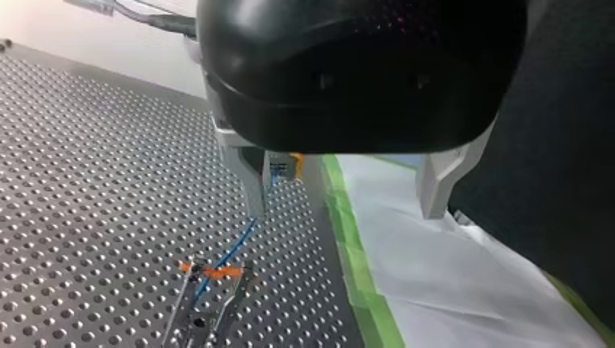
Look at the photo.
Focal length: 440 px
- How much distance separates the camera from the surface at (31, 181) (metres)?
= 0.464
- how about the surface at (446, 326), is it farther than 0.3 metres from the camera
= yes
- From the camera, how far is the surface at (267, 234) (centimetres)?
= 54.6
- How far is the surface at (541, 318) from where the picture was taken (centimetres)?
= 63.7
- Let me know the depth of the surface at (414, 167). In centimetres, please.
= 95.8
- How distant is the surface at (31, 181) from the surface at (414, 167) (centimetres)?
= 71.5
